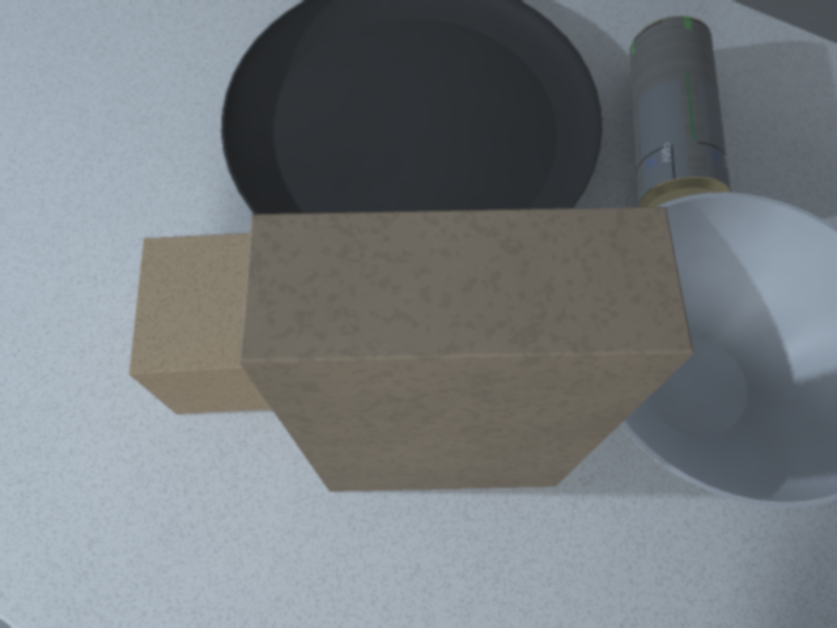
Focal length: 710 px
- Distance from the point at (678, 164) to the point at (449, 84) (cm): 17.2
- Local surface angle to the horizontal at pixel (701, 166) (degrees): 4
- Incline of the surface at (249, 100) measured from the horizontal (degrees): 28
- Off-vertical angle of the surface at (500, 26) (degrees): 67
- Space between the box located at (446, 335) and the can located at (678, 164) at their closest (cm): 13.5
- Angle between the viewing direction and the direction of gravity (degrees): 23
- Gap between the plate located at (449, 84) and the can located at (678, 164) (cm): 2.1
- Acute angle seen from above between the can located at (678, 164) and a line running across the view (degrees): 86
